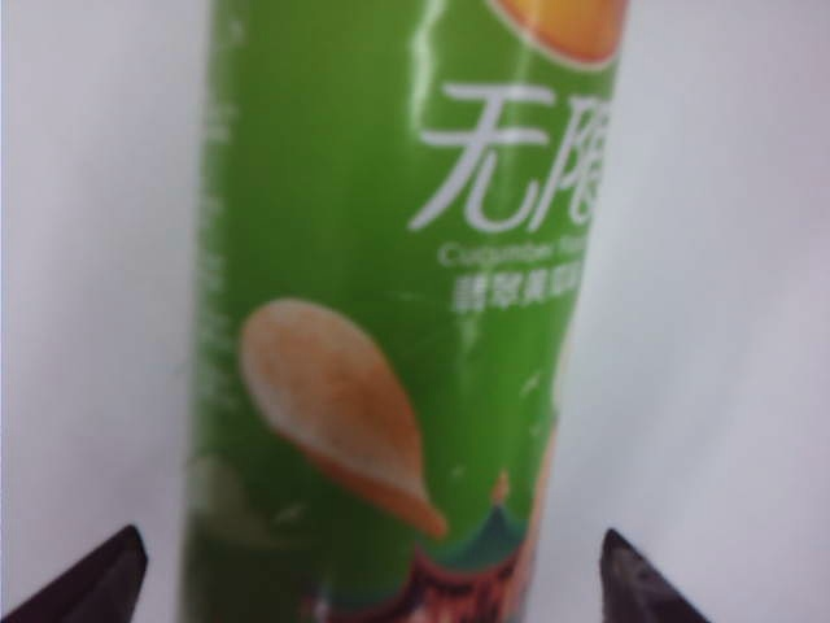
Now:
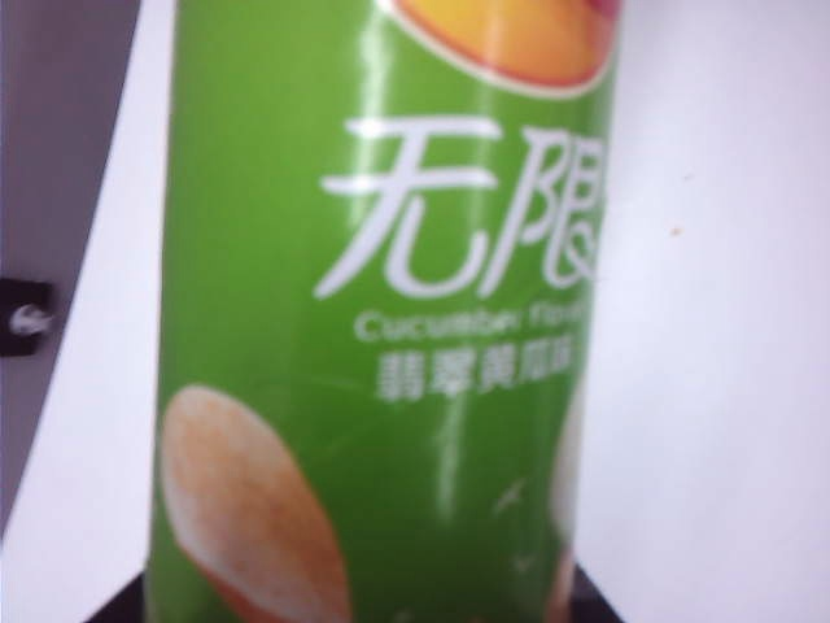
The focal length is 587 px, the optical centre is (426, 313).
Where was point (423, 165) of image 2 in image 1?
moved
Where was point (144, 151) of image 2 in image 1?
out of view
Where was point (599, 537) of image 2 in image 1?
[671, 252]
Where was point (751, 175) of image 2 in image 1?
out of view
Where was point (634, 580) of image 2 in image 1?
[707, 323]
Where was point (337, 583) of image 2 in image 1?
moved
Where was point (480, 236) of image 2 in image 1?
moved
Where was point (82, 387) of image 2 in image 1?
out of view
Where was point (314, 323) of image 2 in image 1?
moved
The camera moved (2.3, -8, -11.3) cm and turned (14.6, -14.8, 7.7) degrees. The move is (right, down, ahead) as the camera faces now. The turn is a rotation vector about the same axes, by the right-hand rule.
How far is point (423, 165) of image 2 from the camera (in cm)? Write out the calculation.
Match in image 1: it moved, so can't triangulate
Depth ~ 5.4 cm
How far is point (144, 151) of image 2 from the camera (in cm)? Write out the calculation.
Match in image 1: out of view, so can't triangulate
Depth ~ 28.2 cm
